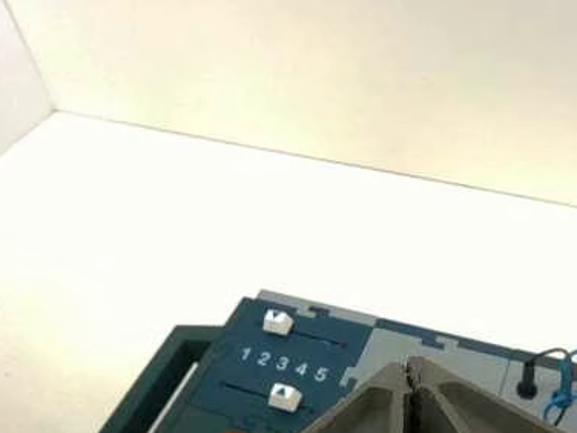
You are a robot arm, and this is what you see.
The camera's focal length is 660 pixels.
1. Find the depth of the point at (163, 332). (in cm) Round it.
Around 63 cm.
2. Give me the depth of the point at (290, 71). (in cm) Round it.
It's about 72 cm away.
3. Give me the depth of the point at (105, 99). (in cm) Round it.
That's 91 cm.
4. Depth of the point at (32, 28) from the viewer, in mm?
Estimated at 886 mm.
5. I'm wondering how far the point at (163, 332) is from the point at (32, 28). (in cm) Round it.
Looks like 48 cm.
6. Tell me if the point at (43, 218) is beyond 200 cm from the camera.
no
